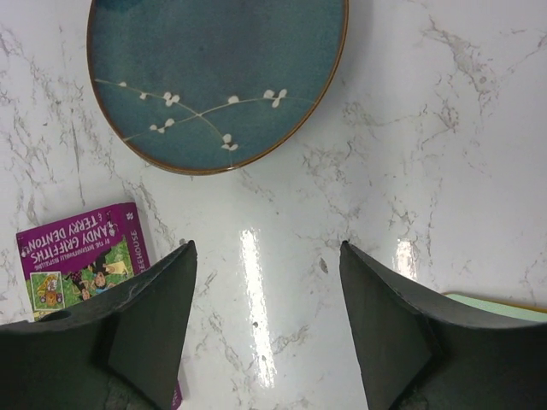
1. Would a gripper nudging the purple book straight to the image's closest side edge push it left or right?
left
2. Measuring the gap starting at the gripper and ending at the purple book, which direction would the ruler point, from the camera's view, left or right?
left
